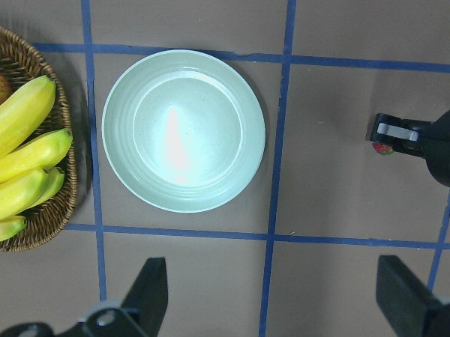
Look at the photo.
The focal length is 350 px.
<question>Is the plate near column 184, row 123 inside 200 mm of the manipulator's finger tips?</question>
<answer>no</answer>
<question>What move in the plane perpendicular to the gripper's axis makes the tool tip face the basket near column 22, row 63 head-on? Use mm. Leave out the unit. Count left and up as positive.</question>
<answer>(282, 120)</answer>
<question>Along the gripper's forward direction, how far do the fingertips have left to the basket near column 22, row 63? Use mm. Leave out the unit.</question>
<answer>277</answer>
